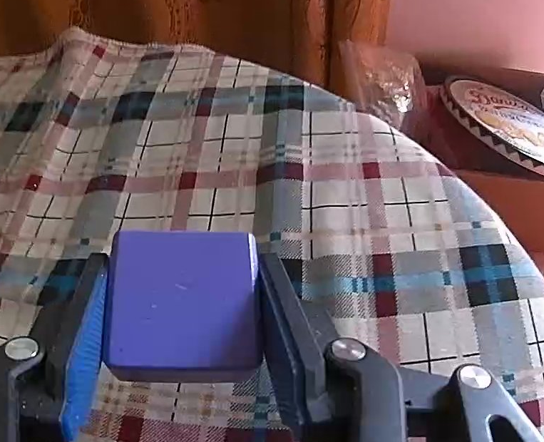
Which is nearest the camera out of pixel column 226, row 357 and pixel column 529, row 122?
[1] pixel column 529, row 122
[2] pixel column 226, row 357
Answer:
2
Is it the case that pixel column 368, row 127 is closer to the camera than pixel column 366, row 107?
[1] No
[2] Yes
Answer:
2
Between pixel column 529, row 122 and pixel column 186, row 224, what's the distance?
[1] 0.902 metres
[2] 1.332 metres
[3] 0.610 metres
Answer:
3
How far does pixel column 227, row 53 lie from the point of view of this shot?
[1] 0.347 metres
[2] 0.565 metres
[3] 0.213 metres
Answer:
2
